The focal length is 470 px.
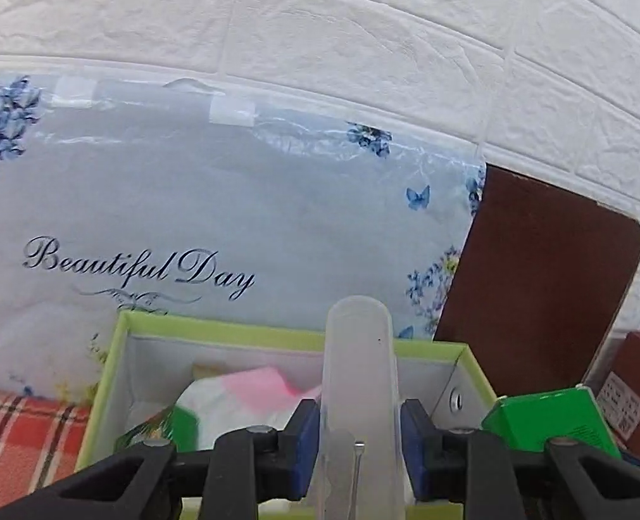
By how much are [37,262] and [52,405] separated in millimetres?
129

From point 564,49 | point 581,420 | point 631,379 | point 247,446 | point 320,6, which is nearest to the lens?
point 247,446

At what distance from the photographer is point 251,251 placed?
0.325 meters

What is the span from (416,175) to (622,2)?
0.844 ft

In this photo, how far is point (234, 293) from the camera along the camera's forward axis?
0.336 meters

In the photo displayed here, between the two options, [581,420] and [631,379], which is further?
[631,379]

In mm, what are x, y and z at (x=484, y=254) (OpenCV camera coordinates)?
(131, -5, 361)

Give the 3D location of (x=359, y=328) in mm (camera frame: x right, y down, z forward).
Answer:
(14, 25, 173)

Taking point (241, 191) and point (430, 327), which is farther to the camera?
point (430, 327)

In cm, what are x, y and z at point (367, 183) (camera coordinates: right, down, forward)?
(3.2, -5.2, 32.0)

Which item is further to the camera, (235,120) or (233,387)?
(233,387)

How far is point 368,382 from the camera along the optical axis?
0.148 metres

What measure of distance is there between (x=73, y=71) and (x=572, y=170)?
0.404 metres

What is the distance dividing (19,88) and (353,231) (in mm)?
257

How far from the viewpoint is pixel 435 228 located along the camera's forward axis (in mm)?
343

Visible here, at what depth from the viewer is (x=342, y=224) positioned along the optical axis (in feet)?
1.079

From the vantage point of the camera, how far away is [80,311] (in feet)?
1.054

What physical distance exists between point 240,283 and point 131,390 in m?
0.124

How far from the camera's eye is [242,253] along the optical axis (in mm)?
325

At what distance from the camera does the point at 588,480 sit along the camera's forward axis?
69mm

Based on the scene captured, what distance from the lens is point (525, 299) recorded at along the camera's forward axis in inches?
15.24

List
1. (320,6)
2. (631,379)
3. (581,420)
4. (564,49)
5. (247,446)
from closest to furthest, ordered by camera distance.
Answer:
(247,446) → (581,420) → (320,6) → (564,49) → (631,379)

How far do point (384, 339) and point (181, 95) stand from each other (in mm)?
210
